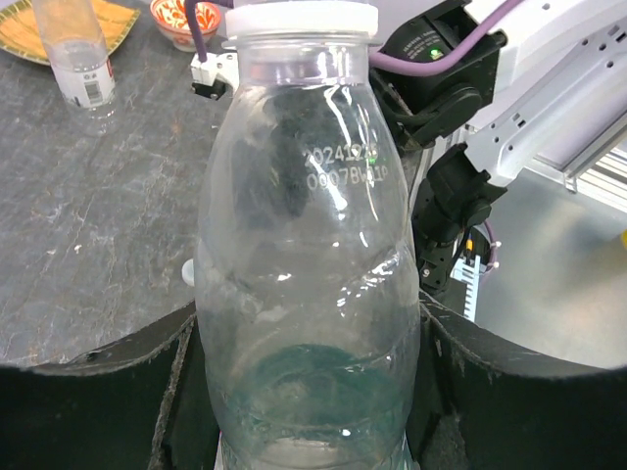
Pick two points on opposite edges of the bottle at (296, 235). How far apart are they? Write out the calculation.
Real span ≈ 4.9 cm
Endpoints: (199, 238), (409, 233)
Span in pixels = √((409 − 199)² + (238 − 233)²) = 210 px
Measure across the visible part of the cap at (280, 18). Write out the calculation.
Real span ≈ 3.0 cm
Endpoints: (225, 20), (377, 17)
Span in pixels = √((377 − 225)² + (20 − 17)²) = 152 px
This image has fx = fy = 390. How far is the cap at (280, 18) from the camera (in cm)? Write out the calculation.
Distance from the camera = focal length × real span ÷ span in pixels = 390 × 3.0 ÷ 152 = 7.7 cm
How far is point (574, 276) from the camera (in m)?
0.605
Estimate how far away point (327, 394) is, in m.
0.080
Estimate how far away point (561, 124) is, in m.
0.397
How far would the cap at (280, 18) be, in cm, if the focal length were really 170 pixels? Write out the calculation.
Distance from the camera = focal length × real span ÷ span in pixels = 170 × 3.0 ÷ 152 = 3.4 cm
